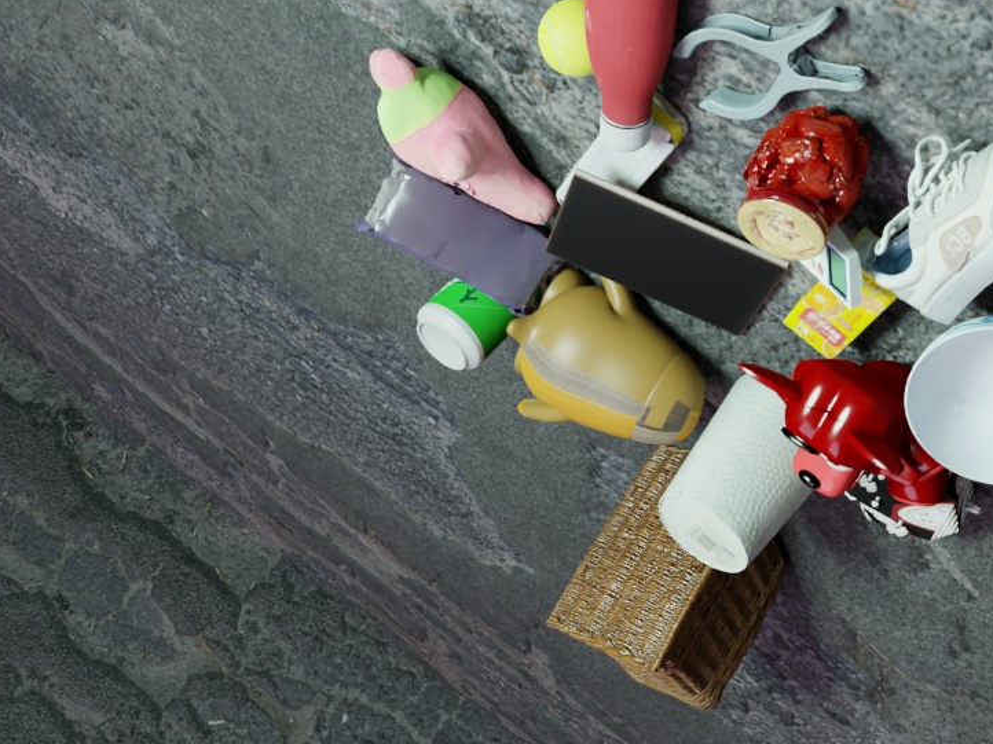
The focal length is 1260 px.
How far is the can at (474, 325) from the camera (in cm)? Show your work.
Opposite edges: (422, 305), (496, 347)
Actual size ≈ 9.4 cm
Size in the image = √((496 − 422)² + (347 − 305)²) = 85 px
Depth = focal length × actual size / size in the image = 1260 × 9.4 / 85 = 139.3 cm
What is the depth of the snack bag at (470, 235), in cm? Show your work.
Opposite edges: (379, 190), (547, 279)
Actual size ≈ 19.6 cm
Size in the image = √((547 − 379)² + (279 − 190)²) = 190 px
Depth = focal length × actual size / size in the image = 1260 × 19.6 / 190 = 130.0 cm
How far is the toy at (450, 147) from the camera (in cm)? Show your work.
Opposite edges: (370, 55), (551, 217)
Actual size ≈ 24.1 cm
Size in the image = √((551 − 370)² + (217 − 55)²) = 243 px
Depth = focal length × actual size / size in the image = 1260 × 24.1 / 243 = 125.0 cm
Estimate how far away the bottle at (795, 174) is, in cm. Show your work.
Opposite edges: (845, 114), (760, 249)
Actual size ≈ 12.3 cm
Size in the image = √((845 − 760)² + (249 − 114)²) = 160 px
Depth = focal length × actual size / size in the image = 1260 × 12.3 / 160 = 96.9 cm
